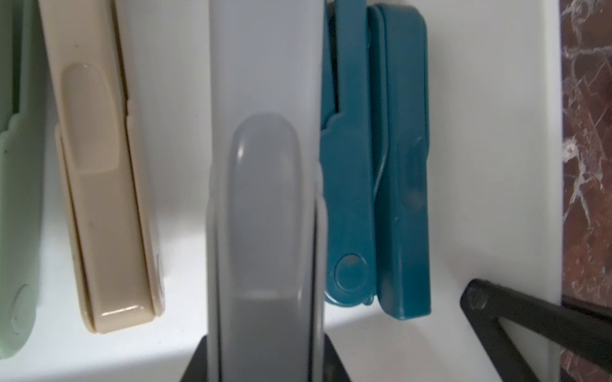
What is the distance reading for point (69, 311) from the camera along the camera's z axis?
5.23 inches

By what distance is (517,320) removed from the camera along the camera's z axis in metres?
0.133

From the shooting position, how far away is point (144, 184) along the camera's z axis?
0.116 meters

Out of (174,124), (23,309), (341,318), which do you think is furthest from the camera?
(341,318)

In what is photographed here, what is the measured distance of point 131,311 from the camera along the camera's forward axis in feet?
0.385

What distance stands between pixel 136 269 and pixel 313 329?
83 mm

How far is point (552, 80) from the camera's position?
0.126 metres

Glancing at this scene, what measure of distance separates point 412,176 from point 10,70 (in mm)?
169

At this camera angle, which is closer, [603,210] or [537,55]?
[537,55]

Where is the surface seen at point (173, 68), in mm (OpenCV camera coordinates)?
(-63, -55, 139)

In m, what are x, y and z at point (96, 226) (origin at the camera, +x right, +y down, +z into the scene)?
(-0.079, 0.013, 0.108)

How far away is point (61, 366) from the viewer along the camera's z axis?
134 millimetres

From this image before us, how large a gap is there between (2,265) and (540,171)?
0.202 m

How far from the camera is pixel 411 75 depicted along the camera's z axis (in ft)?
0.495

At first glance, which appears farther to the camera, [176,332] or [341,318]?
[341,318]

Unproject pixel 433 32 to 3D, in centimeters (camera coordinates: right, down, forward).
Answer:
(6.2, -7.5, 16.2)

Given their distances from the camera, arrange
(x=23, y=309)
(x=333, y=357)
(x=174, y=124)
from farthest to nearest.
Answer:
(x=174, y=124), (x=23, y=309), (x=333, y=357)

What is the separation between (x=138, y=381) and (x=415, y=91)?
0.190 m

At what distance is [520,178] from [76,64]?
0.177 meters

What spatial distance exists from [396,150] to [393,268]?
0.052m

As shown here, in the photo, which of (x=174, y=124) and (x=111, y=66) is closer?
(x=111, y=66)

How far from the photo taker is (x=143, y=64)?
0.133 meters

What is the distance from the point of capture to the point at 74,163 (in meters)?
0.103
